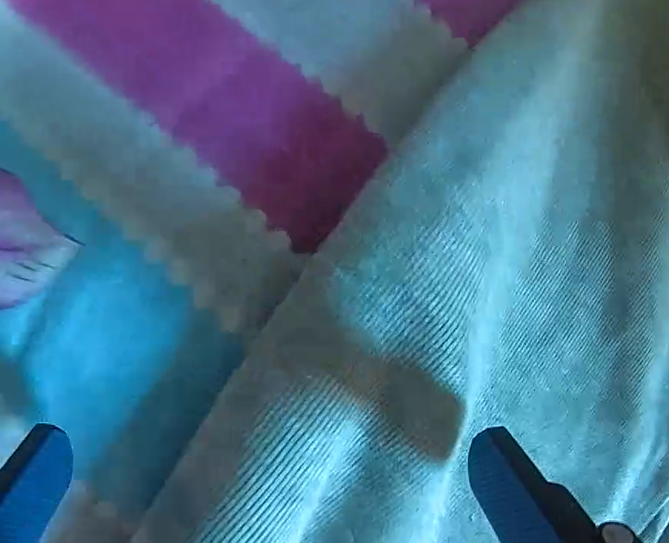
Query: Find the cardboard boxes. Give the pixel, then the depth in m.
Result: no cardboard boxes visible
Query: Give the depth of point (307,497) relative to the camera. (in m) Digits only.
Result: 0.087
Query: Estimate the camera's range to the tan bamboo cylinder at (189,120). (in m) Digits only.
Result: not in view
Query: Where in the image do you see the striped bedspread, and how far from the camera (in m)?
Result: (117,46), 0.101 m
